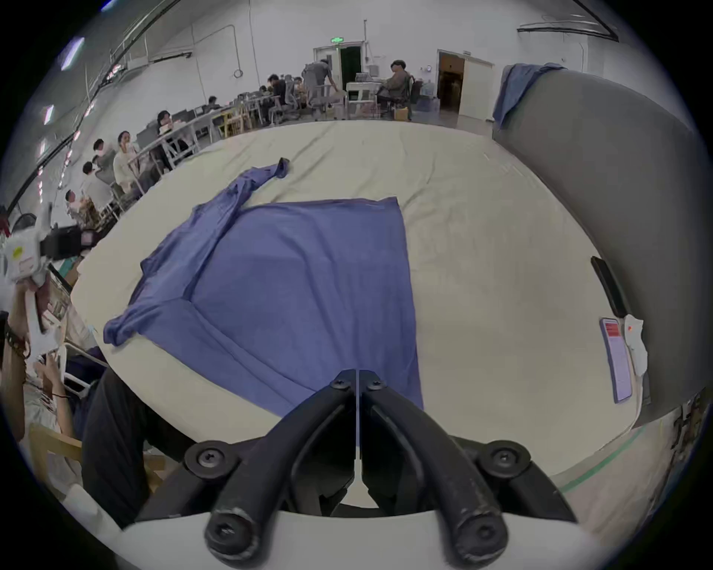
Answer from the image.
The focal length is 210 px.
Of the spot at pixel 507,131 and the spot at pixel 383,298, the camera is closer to the spot at pixel 383,298.
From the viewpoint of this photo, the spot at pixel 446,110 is 461.4 cm away.
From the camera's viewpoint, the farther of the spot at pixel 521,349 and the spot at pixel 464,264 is the spot at pixel 464,264.
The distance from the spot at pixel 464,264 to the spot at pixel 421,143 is 64.6 cm.
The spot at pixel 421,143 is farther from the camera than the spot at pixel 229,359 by 45.0 cm.
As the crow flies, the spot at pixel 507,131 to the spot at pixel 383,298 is 112.1 cm.
